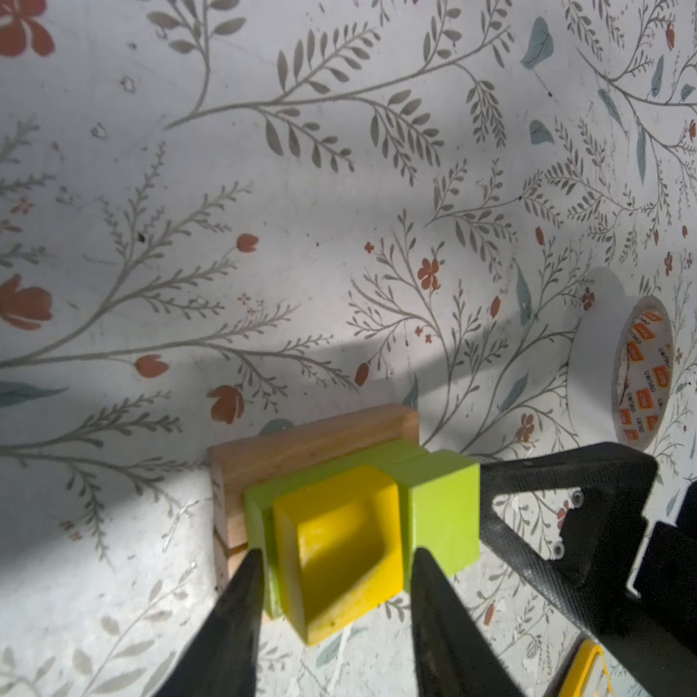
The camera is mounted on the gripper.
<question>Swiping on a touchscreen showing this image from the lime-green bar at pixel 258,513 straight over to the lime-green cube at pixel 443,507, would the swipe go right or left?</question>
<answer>right</answer>
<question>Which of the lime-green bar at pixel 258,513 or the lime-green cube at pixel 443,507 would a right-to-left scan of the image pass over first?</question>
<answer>the lime-green cube</answer>
